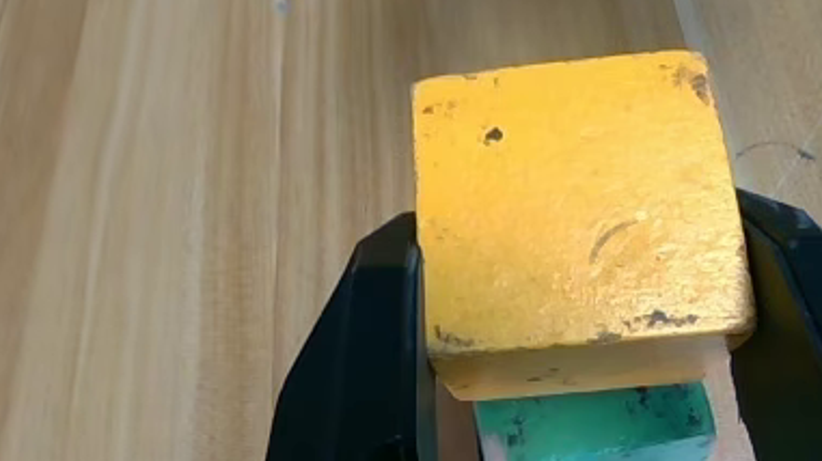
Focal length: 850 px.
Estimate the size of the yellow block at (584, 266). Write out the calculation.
Physical span ≈ 4.6 cm
Edges: (565, 63), (596, 389)
Span in the image = √((596 − 565)² + (389 − 63)²) = 327 px
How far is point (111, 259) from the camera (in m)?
0.27
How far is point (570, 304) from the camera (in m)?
0.10
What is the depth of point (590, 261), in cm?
10.5
